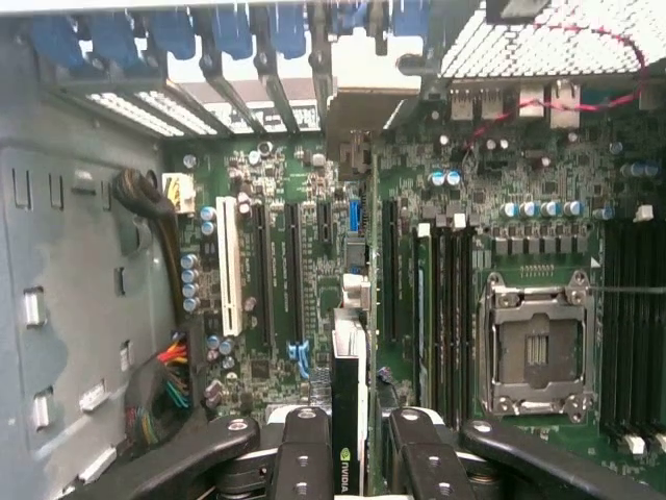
Does the spot at (208, 279) fall at a range of less than 140 mm from the camera? (Y/N)
N
is the camera less than 100 mm away from the spot at (203, 117)
(Y/N)
N
What's the distance from my viewpoint to the spot at (128, 144), in mm? No need to be exact.
218 mm
is the camera less than 200 mm away from the spot at (282, 382)
(Y/N)
N
Guess how far the spot at (533, 283) is from the lens. Give it in mm. No need to be exact.
265 mm
How far is the spot at (315, 472) from where the picture was taken, in mm? No need to be exact.
81 mm
How far away does the spot at (321, 71) sit from the point where this was shot, in mm? No need to be exact.
153 mm
